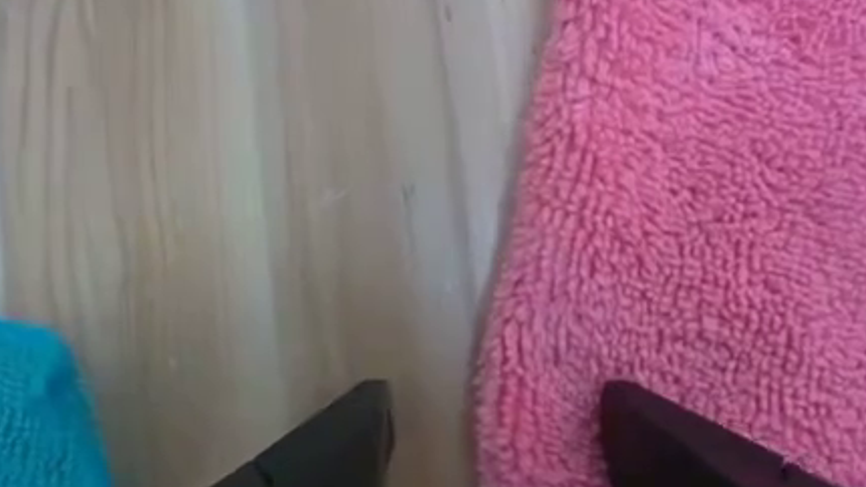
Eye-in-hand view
Q: Without touching the camera, which way should the pink towel at [788, 256] be moved sideways so that it's centred horizontally in the frame?
A: left
Q: Gripper should close in on the pink towel at [788, 256]. Down or up in the image?
A: up
